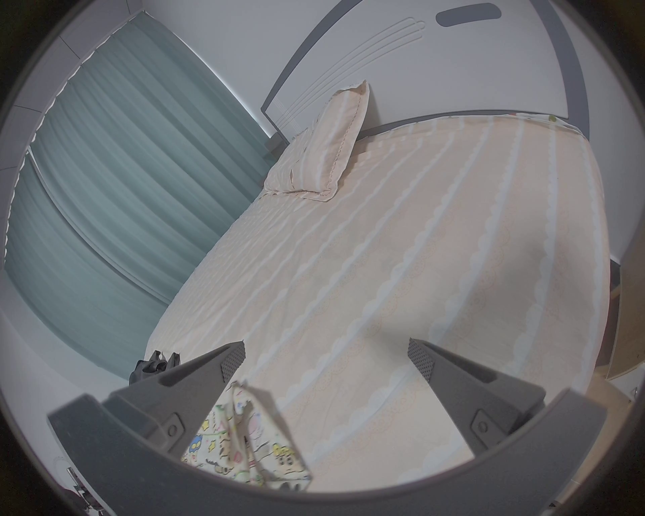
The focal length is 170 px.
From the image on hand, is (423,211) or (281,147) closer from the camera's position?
(423,211)

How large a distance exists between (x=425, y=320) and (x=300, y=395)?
0.170 metres

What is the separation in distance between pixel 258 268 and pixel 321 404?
1.134 ft

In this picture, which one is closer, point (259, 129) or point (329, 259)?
point (329, 259)

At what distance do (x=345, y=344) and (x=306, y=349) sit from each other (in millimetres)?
58

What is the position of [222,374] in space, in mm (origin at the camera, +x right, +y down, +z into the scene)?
(-48, 55, 66)

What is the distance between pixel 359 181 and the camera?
15.82 inches

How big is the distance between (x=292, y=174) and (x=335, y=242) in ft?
1.284

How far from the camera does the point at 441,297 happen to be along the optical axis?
0.157 metres

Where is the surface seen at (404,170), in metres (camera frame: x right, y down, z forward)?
(0.174, -0.185, 0.323)

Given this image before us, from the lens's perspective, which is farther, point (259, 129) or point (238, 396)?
point (259, 129)

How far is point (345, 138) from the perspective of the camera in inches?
17.92

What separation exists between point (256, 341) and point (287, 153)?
2.974ft

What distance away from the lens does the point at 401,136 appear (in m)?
0.416

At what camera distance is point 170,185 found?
104.1 cm

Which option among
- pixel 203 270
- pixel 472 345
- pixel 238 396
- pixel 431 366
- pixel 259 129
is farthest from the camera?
pixel 259 129

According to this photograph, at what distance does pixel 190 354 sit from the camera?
0.392 meters

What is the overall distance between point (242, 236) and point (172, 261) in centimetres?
108.7

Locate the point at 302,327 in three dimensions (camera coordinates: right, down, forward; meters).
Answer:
(-0.028, 0.100, 0.241)

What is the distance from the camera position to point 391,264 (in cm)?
21.9

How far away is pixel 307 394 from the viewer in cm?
17.5

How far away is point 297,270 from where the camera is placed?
32.9cm

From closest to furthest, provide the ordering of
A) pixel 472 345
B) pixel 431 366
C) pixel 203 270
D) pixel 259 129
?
pixel 431 366 → pixel 472 345 → pixel 203 270 → pixel 259 129
